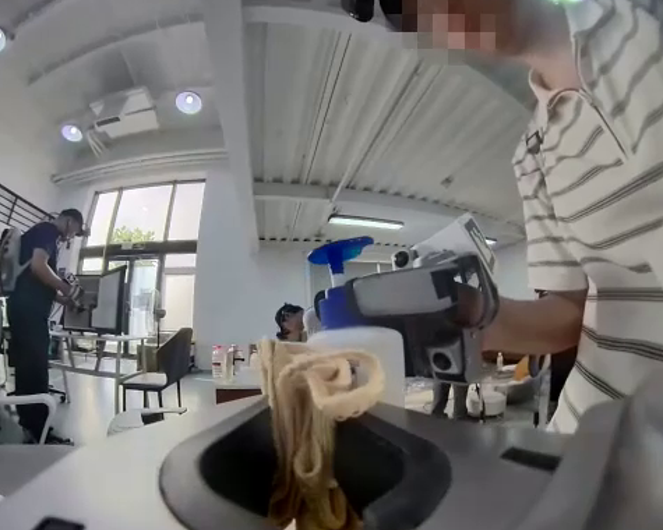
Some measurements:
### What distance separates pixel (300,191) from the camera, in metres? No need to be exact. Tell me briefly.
Depth: 2.6 m.

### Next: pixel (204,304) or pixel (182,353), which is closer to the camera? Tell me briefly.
Looks like pixel (182,353).

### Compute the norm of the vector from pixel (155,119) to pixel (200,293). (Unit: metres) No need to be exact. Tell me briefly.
Somewhere around 3.8 m.

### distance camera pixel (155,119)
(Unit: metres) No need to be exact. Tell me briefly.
Maybe 3.0 m.

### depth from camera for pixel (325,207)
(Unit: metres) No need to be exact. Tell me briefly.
Roughly 3.0 m from the viewpoint.

